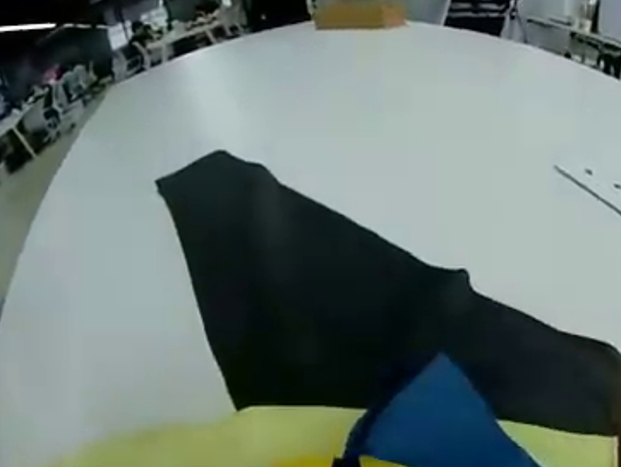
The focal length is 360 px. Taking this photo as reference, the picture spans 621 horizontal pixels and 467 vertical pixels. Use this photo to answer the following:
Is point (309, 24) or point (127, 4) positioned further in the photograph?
point (127, 4)

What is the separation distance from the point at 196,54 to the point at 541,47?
7.239 ft

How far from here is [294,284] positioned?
0.727 feet

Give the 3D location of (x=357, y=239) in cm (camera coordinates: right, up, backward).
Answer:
(3.2, -0.4, -24.5)

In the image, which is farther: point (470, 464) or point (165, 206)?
point (165, 206)

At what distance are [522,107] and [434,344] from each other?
0.40 metres

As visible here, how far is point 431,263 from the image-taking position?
0.22 metres

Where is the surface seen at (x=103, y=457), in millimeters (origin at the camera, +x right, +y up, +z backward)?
(-114, -113, -144)

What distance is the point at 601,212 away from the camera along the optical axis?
23.2 cm

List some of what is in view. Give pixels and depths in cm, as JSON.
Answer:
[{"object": "dark grey template", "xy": [325, 297], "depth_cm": 20.9}]

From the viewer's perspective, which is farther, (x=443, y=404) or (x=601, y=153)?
(x=601, y=153)

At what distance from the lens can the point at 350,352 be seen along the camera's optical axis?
177 mm

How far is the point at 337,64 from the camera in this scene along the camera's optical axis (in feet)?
2.16

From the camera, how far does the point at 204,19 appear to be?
4658 millimetres

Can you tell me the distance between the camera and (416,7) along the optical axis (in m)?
1.17

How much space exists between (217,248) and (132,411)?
5.18 inches

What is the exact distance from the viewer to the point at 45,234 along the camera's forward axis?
36.0 cm

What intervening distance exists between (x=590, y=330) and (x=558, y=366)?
41 mm
